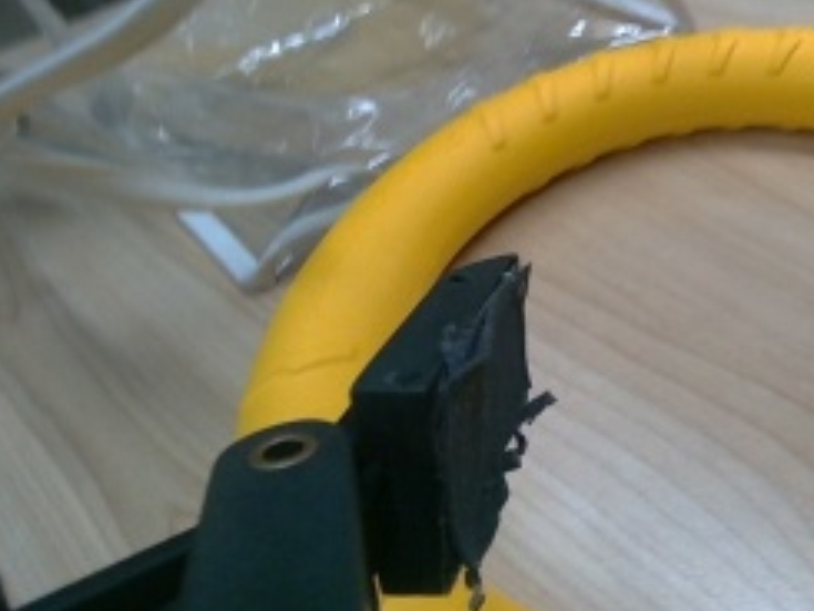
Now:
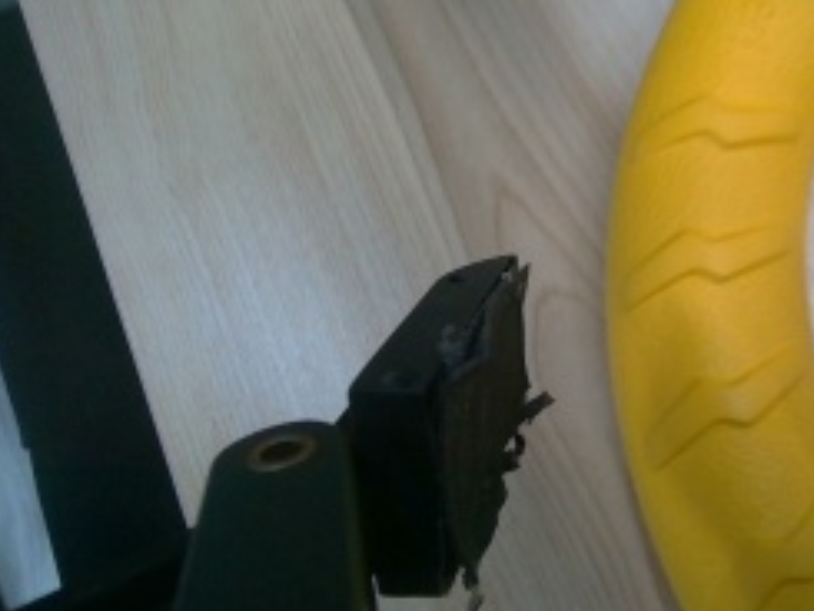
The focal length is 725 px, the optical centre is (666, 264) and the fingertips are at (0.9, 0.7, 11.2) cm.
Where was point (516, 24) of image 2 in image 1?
[185, 399]
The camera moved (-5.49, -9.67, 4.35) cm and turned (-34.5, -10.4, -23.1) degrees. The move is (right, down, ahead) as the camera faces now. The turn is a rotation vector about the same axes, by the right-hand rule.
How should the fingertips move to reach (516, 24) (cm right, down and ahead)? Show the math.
Same point in image 1: (185, 399)
Lens distortion: small
Without the rotation = (185, 399) rotated by (34.5, 10.4, 23.1) degrees = (377, -232)
Parallax in y = -232 - 24 = -256 px
Pixels from centre = -232 - 264 = -496 px
Depth = (focal length * move down - pixels from centre * move ahead) / parallax = (725 * (-9.67) - (-496) * 4.35) / (-256) = (-7010.75 - (-2157.6)) / (-256) = -4853.15 / (-256) = 19.0 cm
Right of the camera = (x - centre x) * depth / focal length = (516 - 666) * 19.0 / 725 = -3.9 cm
Down from the camera = (y - centre y) * depth / focal length = (24 - 264) * 19.0 / 725 = -6.3 cm
From the fingertips = (right, down, depth) - fingertips = (-3.9, -6.3, 19.0) - (0.9, 0.7, 11.2) = (-4.8, -7.0, 7.8) cm
Between the fingers? no
